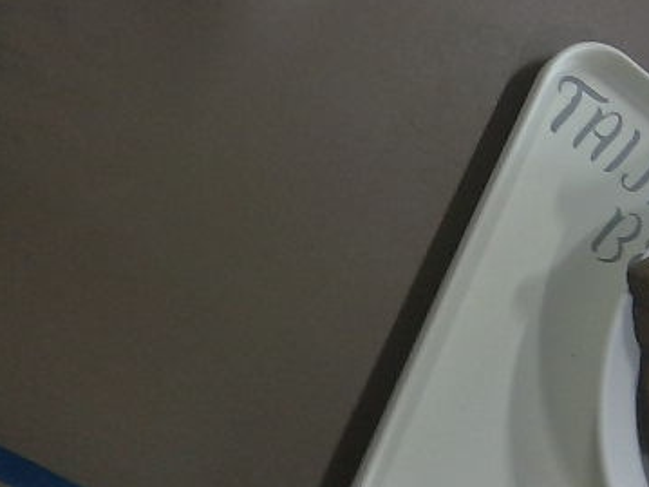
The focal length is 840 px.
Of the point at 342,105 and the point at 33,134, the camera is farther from the point at 342,105.
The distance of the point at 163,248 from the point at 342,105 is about 0.09 m.
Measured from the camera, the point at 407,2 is 0.35 m away.
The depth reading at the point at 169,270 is 0.31 m.
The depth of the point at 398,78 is 0.34 m.
